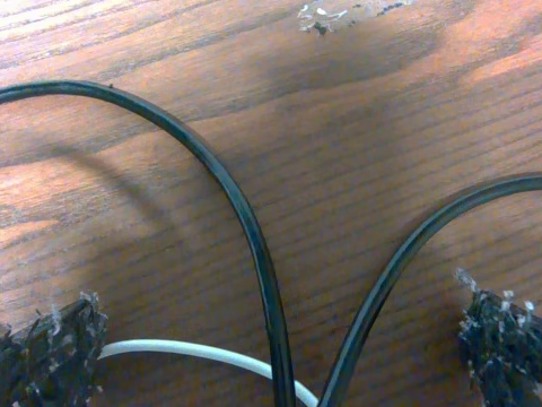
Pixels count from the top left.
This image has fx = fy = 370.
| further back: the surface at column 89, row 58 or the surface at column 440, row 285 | The surface at column 89, row 58 |
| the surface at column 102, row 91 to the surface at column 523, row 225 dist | 141 mm |
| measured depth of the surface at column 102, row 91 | 126 mm |
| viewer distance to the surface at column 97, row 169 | 118 mm |
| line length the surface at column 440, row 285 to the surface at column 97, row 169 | 110 mm |
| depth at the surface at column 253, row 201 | 111 mm |
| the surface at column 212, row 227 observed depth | 110 mm |
